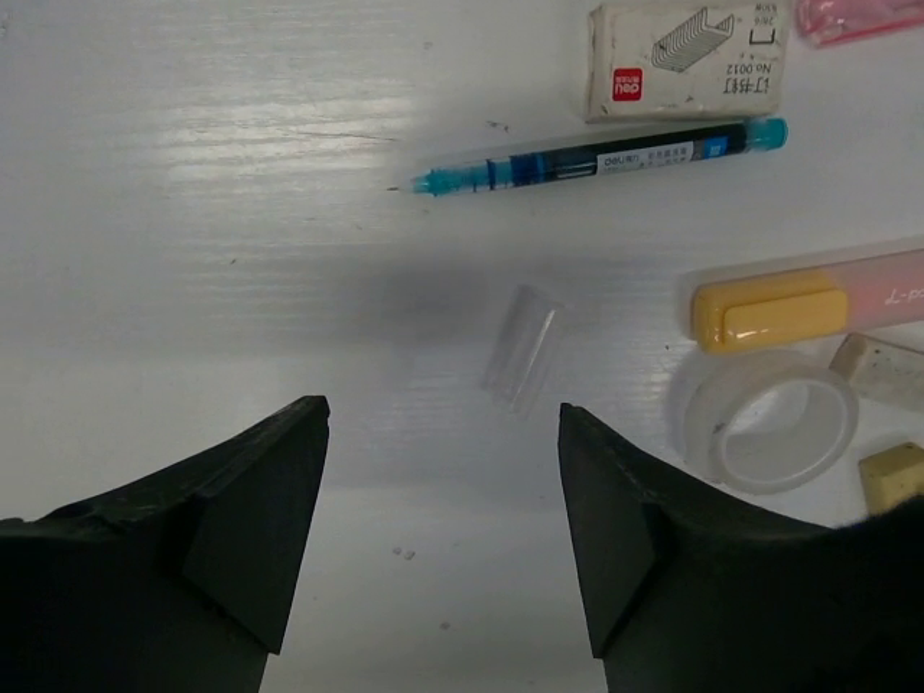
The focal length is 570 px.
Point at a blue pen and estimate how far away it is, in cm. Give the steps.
Position in the image: (752, 136)
Opposite edges: (413, 186), (787, 130)
Size in pixels = √((787 − 413)² + (186 − 130)²) = 378 px
Actual size ≈ 11.6 cm
Depth = focal length × actual size / size in pixels = 570 × 11.6 / 378 = 17.5 cm
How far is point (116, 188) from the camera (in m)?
0.174
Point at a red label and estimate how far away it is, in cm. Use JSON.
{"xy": [630, 78], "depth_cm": 15.7}
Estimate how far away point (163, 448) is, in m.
0.203
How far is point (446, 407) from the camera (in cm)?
20.3
